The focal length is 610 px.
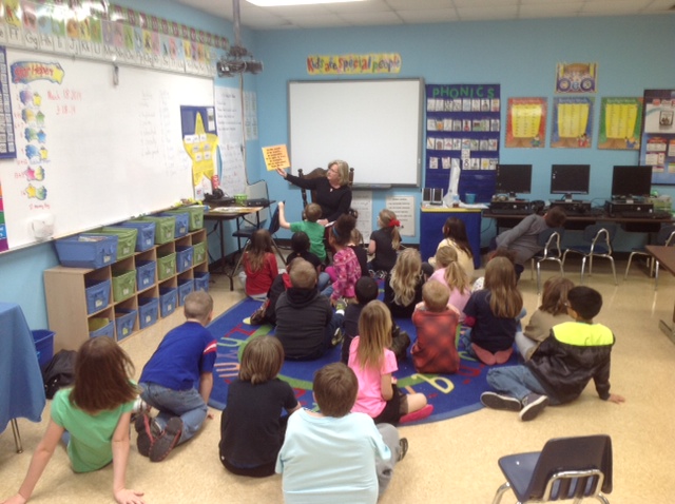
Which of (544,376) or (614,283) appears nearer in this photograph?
(544,376)

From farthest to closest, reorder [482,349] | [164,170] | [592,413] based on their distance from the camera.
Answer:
[164,170], [482,349], [592,413]

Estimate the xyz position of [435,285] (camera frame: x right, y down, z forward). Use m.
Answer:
(0.61, 0.21, 3.79)

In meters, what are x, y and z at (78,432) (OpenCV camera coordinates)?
(-1.14, 0.80, 2.68)

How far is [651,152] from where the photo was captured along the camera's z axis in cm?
691

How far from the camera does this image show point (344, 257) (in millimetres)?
4941

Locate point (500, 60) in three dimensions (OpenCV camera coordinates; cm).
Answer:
(191, -225, 712)

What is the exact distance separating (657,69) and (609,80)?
0.51m

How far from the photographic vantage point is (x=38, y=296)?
4.16m

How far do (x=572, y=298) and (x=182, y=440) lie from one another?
2217mm

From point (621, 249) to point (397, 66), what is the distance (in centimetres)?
346

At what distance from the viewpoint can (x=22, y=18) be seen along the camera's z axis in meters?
3.83

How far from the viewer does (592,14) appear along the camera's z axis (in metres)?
6.63

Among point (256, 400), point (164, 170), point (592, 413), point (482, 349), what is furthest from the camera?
point (164, 170)

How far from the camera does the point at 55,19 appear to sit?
4.11 m

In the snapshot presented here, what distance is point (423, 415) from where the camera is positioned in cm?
337

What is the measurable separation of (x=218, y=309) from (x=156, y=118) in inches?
71.6

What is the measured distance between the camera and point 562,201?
671 cm

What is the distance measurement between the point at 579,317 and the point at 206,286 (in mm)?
3580

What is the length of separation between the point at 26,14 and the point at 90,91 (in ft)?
2.49

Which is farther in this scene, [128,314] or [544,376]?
[128,314]

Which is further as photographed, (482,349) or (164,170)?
(164,170)

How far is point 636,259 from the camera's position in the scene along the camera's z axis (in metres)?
7.10
